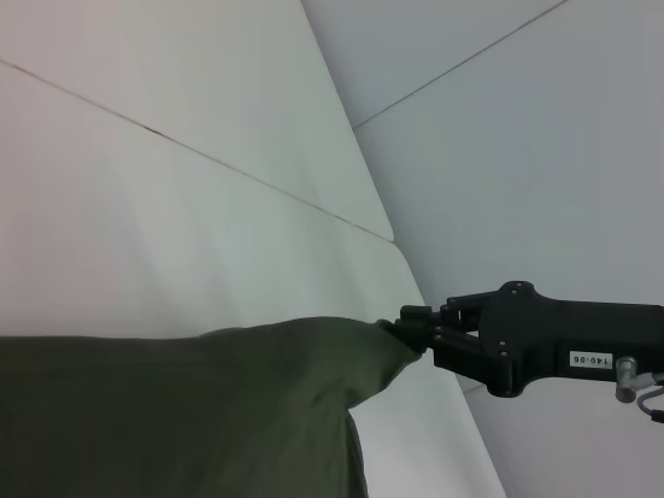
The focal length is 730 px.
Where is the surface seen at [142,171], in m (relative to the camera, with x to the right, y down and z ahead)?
(-0.118, -0.048, 0.461)

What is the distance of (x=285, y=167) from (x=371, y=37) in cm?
34.5

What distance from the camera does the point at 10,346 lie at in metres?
0.292

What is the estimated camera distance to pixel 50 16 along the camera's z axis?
1.484ft

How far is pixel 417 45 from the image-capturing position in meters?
0.916

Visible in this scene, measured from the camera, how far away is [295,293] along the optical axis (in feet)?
1.870

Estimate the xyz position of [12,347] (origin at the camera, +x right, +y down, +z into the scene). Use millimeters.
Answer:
(-125, 39, 293)

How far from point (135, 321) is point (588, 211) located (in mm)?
581

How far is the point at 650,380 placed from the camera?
412mm

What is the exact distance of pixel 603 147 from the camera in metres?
0.812

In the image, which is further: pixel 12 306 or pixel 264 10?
pixel 264 10

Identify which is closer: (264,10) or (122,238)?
(122,238)

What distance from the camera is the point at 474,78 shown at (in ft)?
2.890

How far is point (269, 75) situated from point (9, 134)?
41.5cm

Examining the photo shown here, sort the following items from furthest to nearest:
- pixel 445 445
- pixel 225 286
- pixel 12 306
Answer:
1. pixel 445 445
2. pixel 225 286
3. pixel 12 306

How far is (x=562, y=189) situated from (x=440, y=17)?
10.40 inches

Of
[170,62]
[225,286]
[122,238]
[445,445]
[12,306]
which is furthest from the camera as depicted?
[445,445]

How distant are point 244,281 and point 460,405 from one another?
0.393 meters

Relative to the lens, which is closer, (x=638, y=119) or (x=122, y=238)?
(x=122, y=238)

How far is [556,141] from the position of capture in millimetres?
833

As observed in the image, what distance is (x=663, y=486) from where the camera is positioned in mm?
757

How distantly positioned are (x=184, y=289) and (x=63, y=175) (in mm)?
96

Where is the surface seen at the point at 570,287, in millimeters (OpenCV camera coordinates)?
(265, 43, 814)
